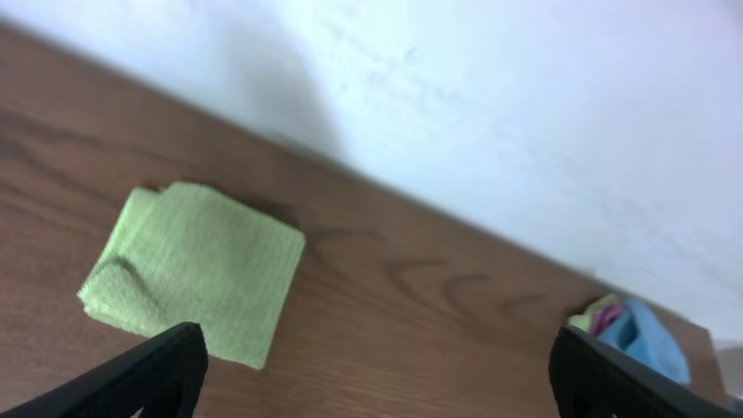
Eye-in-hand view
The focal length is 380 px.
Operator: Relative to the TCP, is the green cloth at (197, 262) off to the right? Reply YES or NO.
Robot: NO
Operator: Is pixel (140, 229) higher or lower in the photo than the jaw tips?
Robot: higher
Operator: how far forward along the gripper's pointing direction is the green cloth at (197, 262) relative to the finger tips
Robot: approx. 198 millimetres
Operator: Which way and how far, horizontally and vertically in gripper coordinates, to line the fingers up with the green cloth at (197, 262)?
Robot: left 151 millimetres, down 110 millimetres
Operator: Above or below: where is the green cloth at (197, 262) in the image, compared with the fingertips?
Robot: above
